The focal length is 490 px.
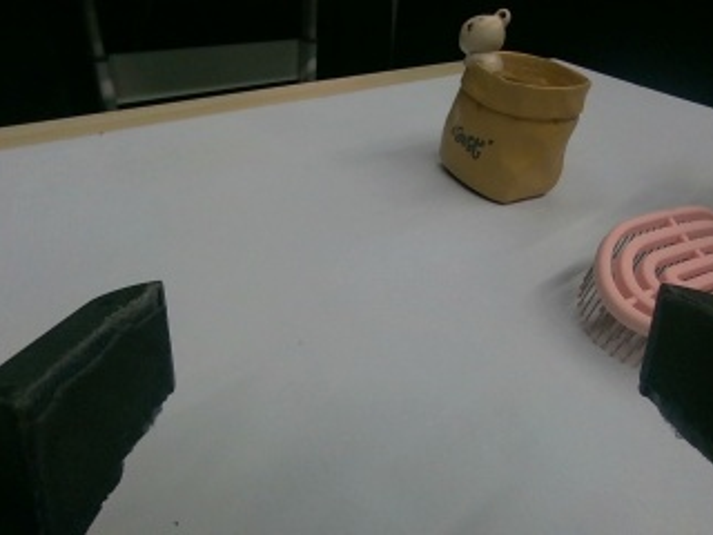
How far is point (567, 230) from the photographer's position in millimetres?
301

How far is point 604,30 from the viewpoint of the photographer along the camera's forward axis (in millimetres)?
1171

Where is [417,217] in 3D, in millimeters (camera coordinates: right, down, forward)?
(38, -31, 298)

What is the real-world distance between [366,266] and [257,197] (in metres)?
0.092

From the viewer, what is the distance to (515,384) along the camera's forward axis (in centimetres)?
20.1

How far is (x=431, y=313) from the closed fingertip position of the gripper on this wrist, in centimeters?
12.1

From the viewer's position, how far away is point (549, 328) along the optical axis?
8.99 inches

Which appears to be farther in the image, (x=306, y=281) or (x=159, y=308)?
(x=306, y=281)

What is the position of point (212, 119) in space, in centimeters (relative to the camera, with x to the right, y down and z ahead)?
(-11.5, -11.9, 38.9)

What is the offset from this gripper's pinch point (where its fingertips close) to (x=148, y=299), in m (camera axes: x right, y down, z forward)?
(-0.044, -0.002, -0.037)

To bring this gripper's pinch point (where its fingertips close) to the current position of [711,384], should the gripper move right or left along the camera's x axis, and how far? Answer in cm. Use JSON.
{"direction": "right", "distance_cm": 4.4}

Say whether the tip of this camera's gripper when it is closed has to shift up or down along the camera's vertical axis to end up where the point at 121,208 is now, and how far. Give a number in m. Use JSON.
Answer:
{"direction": "up", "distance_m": 0.042}

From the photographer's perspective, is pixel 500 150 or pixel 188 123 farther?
pixel 188 123

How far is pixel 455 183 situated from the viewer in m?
0.337

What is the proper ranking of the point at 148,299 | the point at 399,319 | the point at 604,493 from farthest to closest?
1. the point at 399,319
2. the point at 604,493
3. the point at 148,299

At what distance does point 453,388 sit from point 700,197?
11.44 inches

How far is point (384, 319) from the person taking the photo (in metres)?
0.225

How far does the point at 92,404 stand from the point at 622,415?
19.6 centimetres

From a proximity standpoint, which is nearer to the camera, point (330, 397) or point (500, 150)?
point (330, 397)

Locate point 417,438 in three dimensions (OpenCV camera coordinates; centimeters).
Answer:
(2.3, 6.3, 17.7)

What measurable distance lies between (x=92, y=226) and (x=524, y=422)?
237 mm

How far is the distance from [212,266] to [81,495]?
0.621 ft

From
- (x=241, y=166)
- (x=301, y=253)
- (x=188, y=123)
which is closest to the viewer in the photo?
(x=301, y=253)

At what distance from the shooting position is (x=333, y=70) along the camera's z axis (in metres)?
2.083

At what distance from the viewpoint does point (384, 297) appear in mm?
237

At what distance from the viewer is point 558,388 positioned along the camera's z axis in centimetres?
20.0

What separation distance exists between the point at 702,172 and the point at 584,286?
24.5 cm
